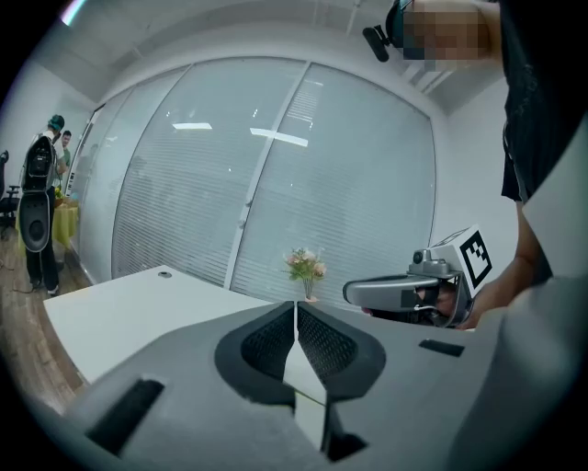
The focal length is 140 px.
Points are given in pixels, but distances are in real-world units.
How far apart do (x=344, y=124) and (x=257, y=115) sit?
0.49m

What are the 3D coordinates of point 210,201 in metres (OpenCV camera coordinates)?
(-0.413, -0.164, 0.613)

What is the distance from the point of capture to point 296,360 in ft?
1.05

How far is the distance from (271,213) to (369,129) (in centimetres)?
77.6

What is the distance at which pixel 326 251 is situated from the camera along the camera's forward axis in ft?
2.13

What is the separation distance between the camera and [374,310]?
13.7 cm

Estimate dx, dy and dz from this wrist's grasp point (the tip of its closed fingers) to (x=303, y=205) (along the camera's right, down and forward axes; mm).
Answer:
(33, -188, 531)

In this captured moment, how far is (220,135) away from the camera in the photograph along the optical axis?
60.8 centimetres

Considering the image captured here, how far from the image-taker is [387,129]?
0.66m

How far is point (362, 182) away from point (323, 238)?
361 millimetres

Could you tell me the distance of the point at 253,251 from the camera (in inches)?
24.82

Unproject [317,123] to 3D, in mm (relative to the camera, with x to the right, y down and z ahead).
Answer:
(124, -609, 639)

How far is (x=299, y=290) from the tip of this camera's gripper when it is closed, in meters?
0.58

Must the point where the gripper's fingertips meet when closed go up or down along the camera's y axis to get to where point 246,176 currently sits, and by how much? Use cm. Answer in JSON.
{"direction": "up", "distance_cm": 33.5}

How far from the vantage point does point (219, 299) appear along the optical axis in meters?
0.51

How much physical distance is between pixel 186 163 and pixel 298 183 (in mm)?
628

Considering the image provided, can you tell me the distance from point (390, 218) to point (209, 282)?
100.5 cm

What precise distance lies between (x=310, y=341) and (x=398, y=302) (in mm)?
100

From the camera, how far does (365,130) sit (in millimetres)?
654

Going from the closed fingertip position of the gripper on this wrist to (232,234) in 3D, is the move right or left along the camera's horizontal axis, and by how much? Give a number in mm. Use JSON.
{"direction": "left", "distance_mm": 300}

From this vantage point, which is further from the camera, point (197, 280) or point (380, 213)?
point (380, 213)

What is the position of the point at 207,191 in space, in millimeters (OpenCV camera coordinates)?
(-438, -213, 611)

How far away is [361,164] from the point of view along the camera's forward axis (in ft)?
2.15
